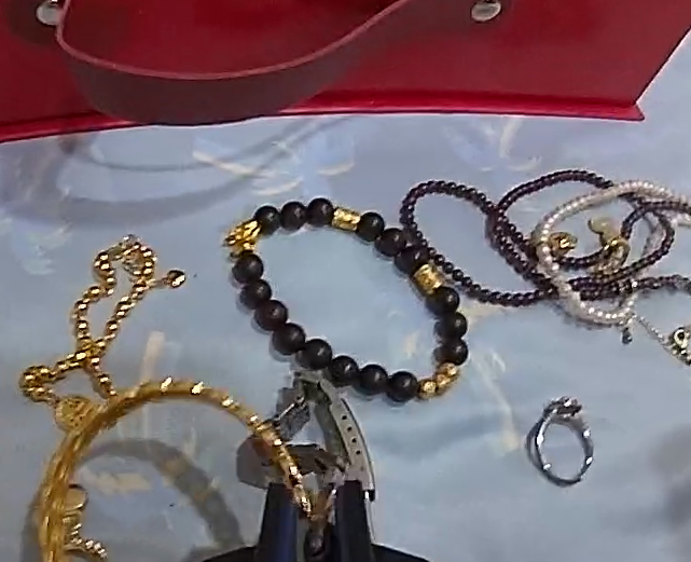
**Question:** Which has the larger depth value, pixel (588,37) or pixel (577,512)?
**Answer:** pixel (588,37)

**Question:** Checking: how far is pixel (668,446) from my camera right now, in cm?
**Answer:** approximately 18.6 cm

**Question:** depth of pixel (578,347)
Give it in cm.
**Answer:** approximately 19.6 cm

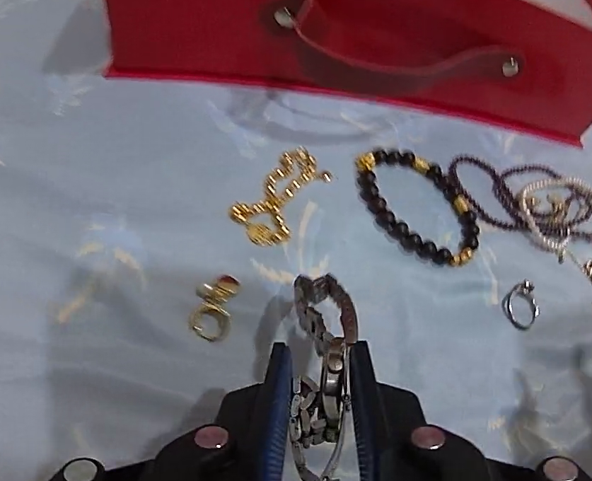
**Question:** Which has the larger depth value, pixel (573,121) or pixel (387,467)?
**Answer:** pixel (573,121)

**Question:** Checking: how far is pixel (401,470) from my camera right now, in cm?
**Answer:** approximately 6.7 cm

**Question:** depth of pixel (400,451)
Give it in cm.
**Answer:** approximately 7.1 cm

